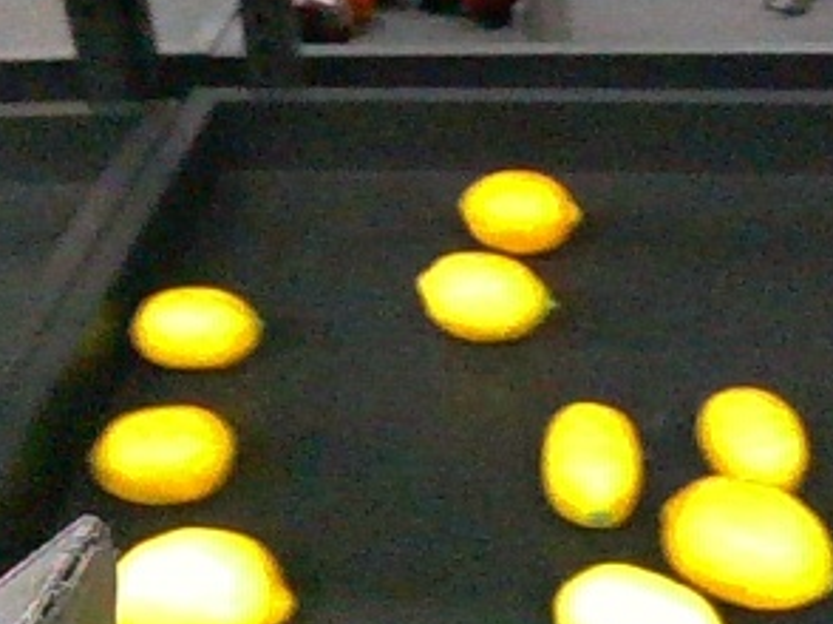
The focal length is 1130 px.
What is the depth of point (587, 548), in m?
0.646
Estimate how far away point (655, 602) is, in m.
0.563
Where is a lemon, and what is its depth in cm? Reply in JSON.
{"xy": [165, 455], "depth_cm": 67.0}
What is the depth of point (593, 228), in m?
0.927
